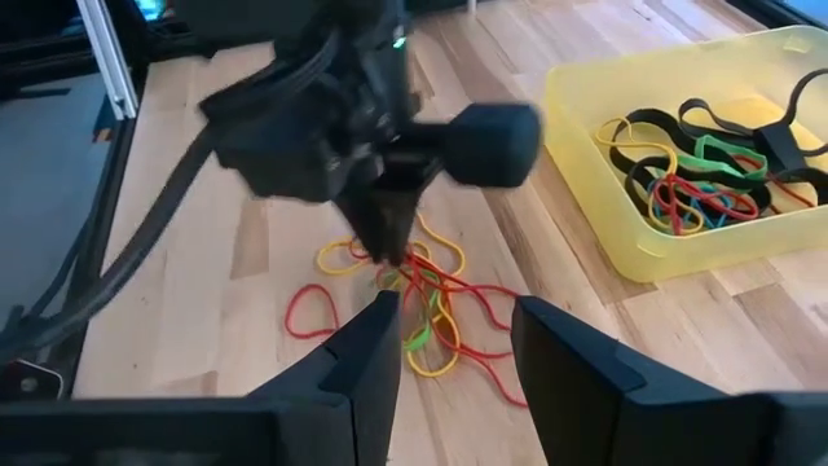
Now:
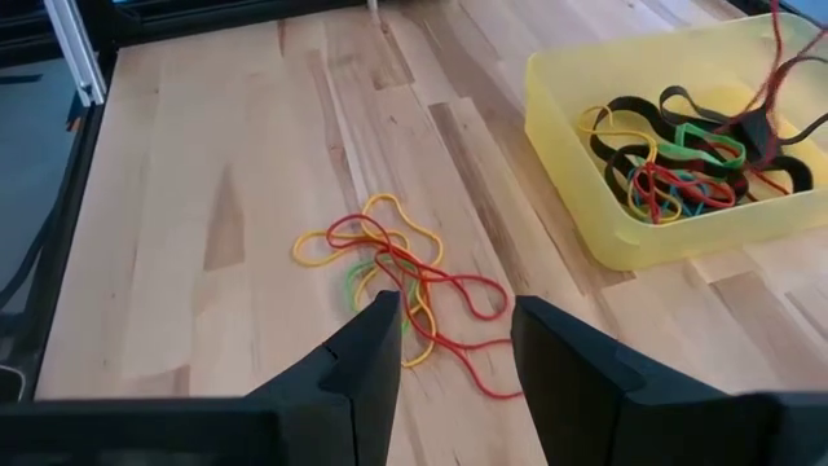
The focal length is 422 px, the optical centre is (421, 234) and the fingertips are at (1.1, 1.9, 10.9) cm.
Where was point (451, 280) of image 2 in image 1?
[472, 290]
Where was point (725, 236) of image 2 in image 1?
[748, 248]
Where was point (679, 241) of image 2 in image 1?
[702, 253]
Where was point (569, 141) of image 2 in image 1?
[590, 153]
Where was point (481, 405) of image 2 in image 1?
[506, 414]
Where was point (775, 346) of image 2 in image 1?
[801, 357]
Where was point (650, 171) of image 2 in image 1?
[670, 183]
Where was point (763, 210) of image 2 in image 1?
[787, 222]
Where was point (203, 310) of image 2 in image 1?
[229, 317]
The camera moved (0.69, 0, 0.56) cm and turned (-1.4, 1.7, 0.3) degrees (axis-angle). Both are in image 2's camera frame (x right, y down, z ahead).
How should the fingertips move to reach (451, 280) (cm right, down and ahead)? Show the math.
Match in image 1: (472, 290)
Lens distortion: small
Corrected for the turn = (472, 290) rotated by (1.4, -1.7, -0.3) degrees = (459, 279)
Disparity in x = 459 - 451 = 8 px, too small to triangulate
Depth ~ 29.4 cm
Right of the camera = (x - centre x) * depth / focal length = (451 - 421) * 29.4 / 422 = 2.1 cm
Down from the camera = (y - centre y) * depth / focal length = (280 - 234) * 29.4 / 422 = 3.2 cm
Offset = (right, down, depth) - fingertips = (2.1, 3.2, 29.4) - (1.1, 1.9, 10.9) = (1.0, 1.3, 18.5) cm
Between the fingers? no
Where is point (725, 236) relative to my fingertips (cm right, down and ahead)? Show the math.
Match in image 1: (748, 248)
Lens distortion: small
Corrected for the turn = (748, 248) rotated by (1.4, -1.7, -0.3) degrees = (728, 236)
Disparity in x = 728 - 725 = 3 px, too small to triangulate
Depth ~ 27.9 cm
Right of the camera ~ 20.3 cm
Down from the camera ~ 0.1 cm
Offset = (right, down, depth) - fingertips = (20.3, 0.1, 27.9) - (1.1, 1.9, 10.9) = (19.2, -1.8, 17.0) cm
Between the fingers? no
